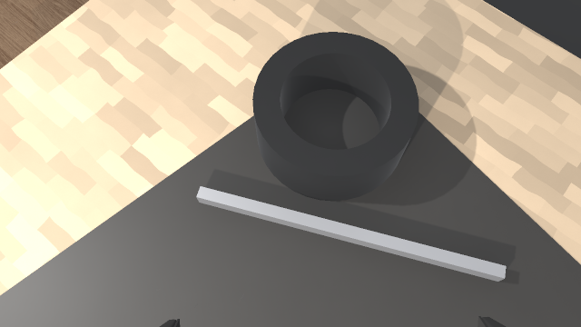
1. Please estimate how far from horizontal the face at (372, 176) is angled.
90 deg
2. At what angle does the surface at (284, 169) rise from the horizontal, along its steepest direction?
90 deg
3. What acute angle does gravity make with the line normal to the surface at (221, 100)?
0 deg
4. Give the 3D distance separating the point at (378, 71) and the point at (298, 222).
12 centimeters
